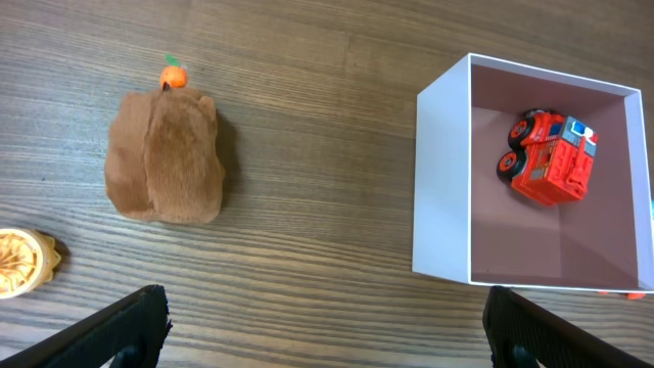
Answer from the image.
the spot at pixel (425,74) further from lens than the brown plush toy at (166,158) Yep
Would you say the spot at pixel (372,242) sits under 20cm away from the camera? Nope
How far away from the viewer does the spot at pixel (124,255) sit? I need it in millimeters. 281mm
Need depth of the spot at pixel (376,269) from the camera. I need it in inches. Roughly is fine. 13in
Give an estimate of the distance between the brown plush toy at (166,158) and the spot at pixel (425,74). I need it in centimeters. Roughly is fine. 29cm
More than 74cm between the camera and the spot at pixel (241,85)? Nope
